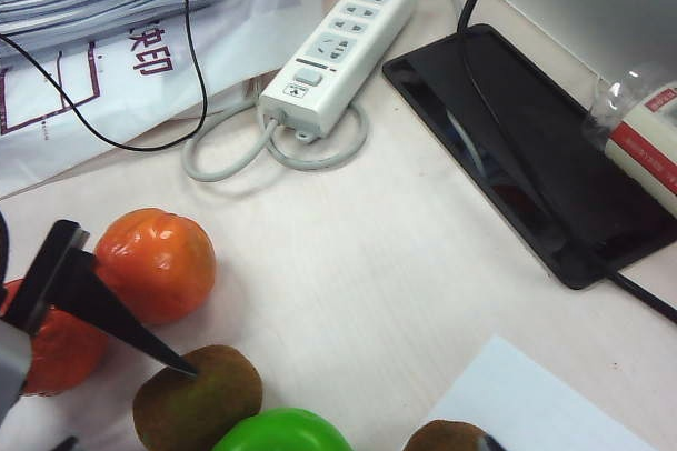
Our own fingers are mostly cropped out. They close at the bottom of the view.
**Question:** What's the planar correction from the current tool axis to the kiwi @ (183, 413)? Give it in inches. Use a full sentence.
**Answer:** To line the gripper up with the kiwi @ (183, 413) in its own frame, it should move 2.8 in to the left and 5.5 in down.

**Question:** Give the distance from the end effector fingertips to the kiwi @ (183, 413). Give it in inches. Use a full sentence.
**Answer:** Measured from the fingertips, the kiwi @ (183, 413) is 7.8 in away.

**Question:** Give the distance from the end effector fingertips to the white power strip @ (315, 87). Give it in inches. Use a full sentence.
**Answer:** Measured from the fingertips, the white power strip @ (315, 87) is 13.8 in away.

